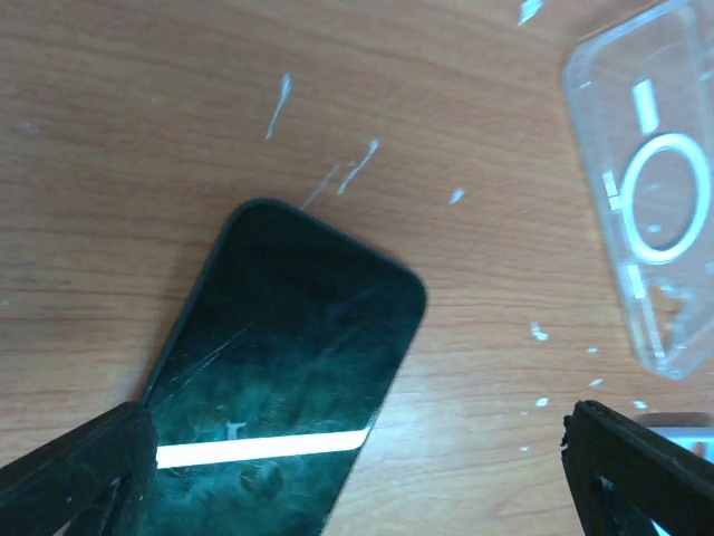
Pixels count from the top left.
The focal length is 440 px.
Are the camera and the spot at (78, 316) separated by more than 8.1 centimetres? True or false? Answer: true
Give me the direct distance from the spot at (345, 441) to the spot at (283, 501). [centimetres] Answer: 2.7 centimetres
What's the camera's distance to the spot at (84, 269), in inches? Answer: 4.5 inches
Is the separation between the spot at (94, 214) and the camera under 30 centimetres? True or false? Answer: true
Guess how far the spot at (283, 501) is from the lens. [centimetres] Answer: 14.1 centimetres
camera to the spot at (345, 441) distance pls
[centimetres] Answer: 14.6 centimetres
